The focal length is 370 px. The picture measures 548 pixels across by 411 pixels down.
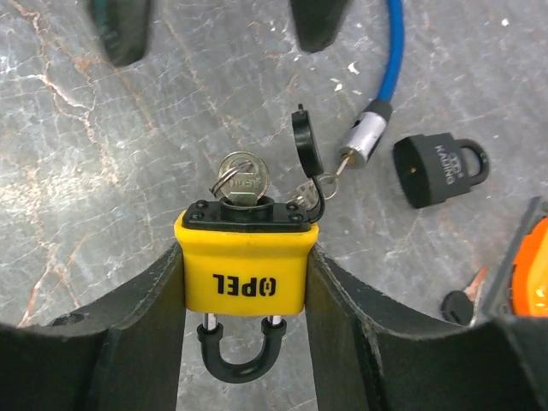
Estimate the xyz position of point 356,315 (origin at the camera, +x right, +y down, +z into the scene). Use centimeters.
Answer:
(1.7, 2.3, 7.8)

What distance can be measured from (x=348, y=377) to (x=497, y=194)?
327 millimetres

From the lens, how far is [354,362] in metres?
0.074

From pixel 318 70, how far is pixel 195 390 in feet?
0.849

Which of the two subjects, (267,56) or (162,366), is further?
(267,56)

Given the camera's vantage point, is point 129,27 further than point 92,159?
No

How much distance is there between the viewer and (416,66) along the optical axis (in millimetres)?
347

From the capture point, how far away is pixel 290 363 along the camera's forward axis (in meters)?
0.252

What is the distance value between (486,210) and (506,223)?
0.075ft

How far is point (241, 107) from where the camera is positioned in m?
0.281

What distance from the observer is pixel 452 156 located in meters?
0.302

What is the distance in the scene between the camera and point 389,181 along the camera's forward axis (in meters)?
0.309

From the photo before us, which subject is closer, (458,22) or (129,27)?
(129,27)

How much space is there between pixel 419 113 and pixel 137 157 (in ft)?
0.802

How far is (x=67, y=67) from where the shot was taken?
0.805 feet

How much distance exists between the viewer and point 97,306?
0.268 ft

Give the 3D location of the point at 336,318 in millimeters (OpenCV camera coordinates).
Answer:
(15, 27, 88)

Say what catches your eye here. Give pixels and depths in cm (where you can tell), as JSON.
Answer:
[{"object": "yellow padlock", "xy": [245, 265], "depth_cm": 12.5}, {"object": "black shackle", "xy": [241, 355]}, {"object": "key", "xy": [241, 182], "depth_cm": 13.1}]
